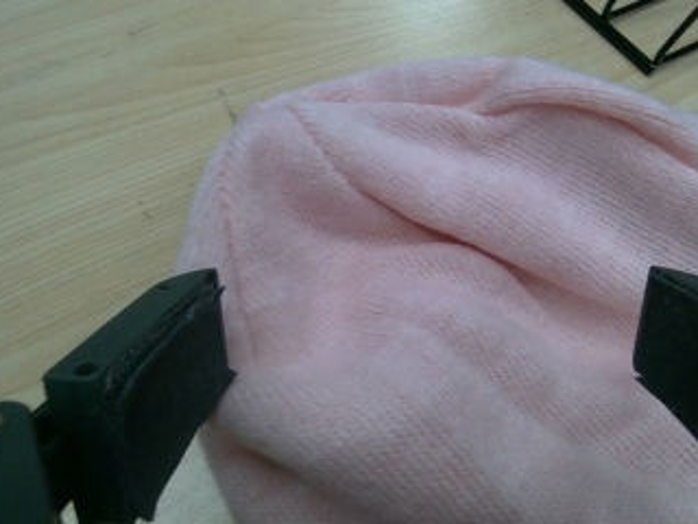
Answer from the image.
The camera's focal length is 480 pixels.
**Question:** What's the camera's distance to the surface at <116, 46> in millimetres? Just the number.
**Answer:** 215

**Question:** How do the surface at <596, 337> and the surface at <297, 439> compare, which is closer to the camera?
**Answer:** surface at <297, 439>

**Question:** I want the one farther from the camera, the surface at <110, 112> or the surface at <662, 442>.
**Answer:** surface at <110, 112>

